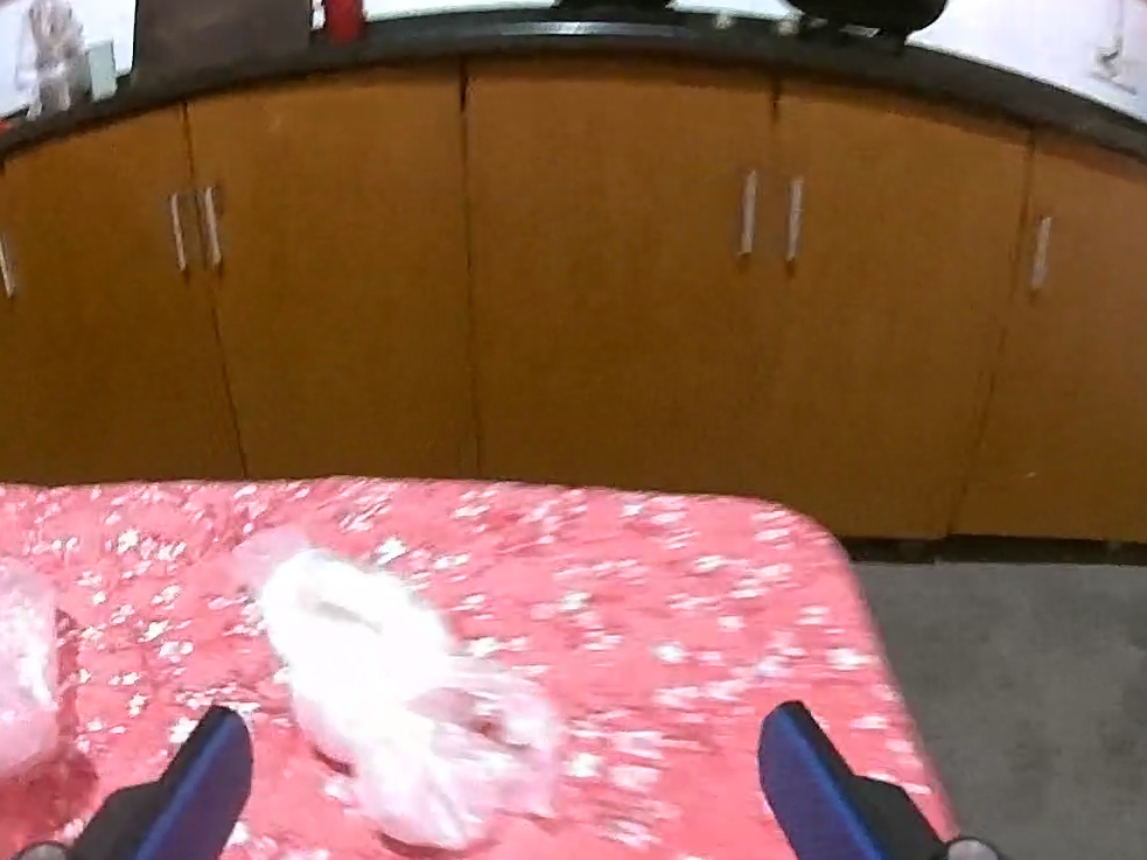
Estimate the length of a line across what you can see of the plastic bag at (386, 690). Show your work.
True span: about 5.2 cm
Opposite edges: (333, 758), (442, 621)
Apparent span = sqrt((442 - 333)^2 + (758 - 621)^2) = 175 px
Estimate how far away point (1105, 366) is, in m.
0.791
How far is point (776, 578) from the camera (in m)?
0.275
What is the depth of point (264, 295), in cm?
91.6
